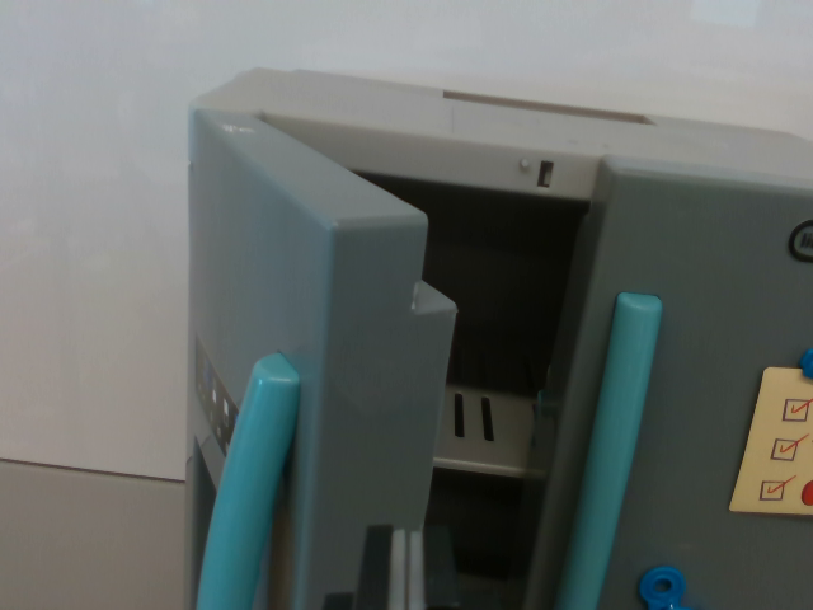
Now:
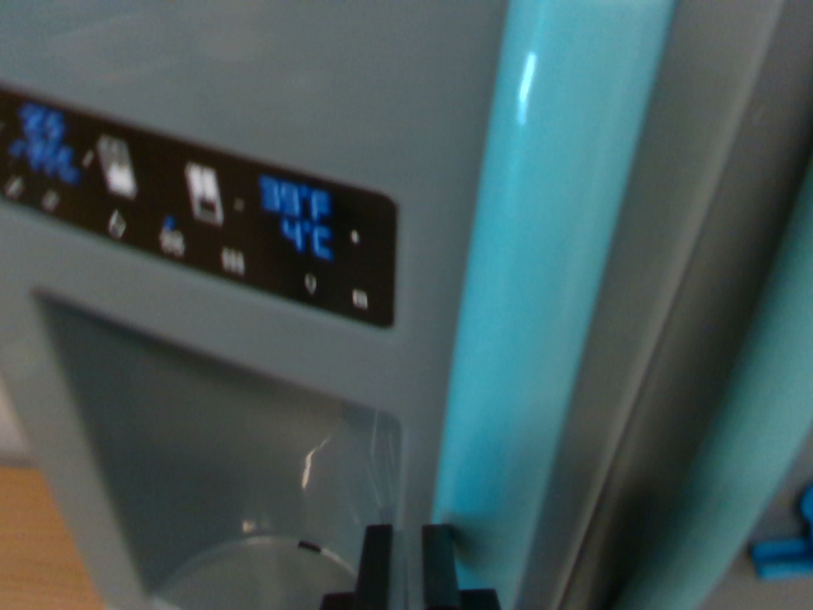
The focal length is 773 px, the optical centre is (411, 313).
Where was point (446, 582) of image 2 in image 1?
on the gripper
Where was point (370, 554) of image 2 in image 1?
on the gripper
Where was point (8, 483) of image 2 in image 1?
out of view
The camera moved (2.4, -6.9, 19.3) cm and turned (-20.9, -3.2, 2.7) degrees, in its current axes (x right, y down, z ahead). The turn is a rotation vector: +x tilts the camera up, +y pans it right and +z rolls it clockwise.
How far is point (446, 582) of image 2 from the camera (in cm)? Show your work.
Match in image 1: it moves with the camera, so can't triangulate
Depth: about 12.1 cm
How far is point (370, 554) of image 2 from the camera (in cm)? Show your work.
Match in image 1: it moves with the camera, so can't triangulate
Depth: about 13.5 cm
